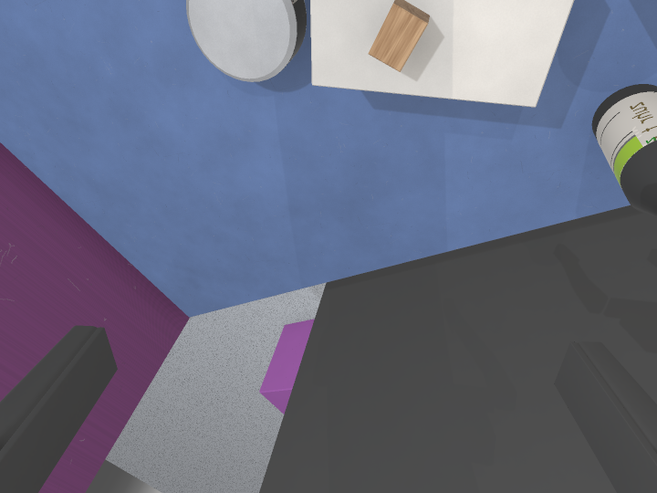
what is distance of the block at (399, 34) to the camera
Roughly is fine. approximately 9 inches
Tell me if point (196, 324) is nearer to the camera than 100 inches. True or false? true
The can at (248, 35) or the box at (448, 50): which one is nearer the camera? the box
Straight-line distance, point (623, 102) to the can at (248, 35)? Roughly is fine. approximately 11 inches
